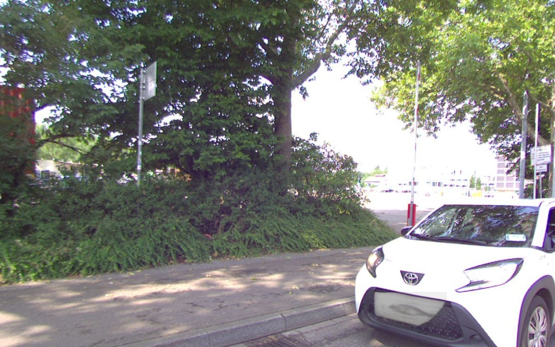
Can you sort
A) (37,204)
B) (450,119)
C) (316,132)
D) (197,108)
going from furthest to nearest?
(450,119) → (316,132) → (197,108) → (37,204)

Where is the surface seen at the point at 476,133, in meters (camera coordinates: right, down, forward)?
(12.73, -2.44, 27.70)

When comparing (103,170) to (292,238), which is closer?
(103,170)

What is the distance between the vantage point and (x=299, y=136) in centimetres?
1109

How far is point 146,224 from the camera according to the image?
7338mm

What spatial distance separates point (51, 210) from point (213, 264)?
274 centimetres

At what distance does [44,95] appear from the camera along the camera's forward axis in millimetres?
6631

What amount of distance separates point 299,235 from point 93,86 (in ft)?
16.2

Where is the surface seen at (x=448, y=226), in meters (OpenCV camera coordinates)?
(2.33, 0.70, 5.84)

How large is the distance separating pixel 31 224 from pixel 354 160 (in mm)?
7724

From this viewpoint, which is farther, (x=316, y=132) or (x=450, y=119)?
(x=450, y=119)

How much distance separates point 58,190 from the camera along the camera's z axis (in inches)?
274

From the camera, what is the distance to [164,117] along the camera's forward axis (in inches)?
401

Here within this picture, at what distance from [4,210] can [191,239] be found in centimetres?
302

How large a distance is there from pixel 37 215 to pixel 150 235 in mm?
1750

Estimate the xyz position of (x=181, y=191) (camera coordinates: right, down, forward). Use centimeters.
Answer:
(-201, 38, 906)

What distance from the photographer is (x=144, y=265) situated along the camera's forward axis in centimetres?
712

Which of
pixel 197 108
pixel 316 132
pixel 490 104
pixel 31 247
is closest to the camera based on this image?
pixel 31 247

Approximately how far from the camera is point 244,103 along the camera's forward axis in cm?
1046

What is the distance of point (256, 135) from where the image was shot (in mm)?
9606

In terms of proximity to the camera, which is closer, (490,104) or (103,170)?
(103,170)

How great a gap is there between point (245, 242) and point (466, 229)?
4232 mm

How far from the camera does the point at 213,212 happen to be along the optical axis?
8893mm
